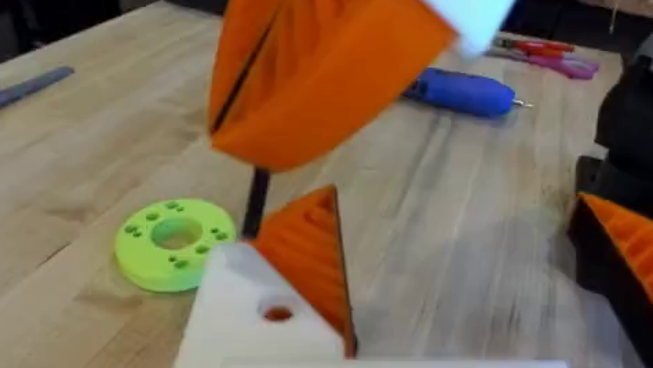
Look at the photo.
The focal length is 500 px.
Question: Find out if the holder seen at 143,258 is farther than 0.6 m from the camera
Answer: no

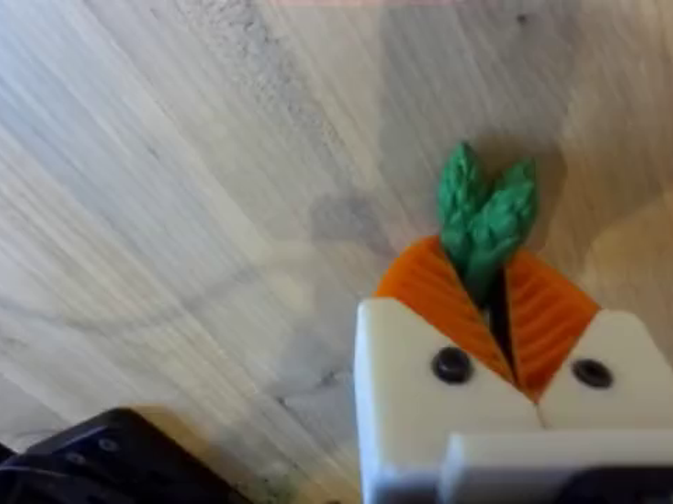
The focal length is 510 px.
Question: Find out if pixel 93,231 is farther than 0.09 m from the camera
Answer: yes

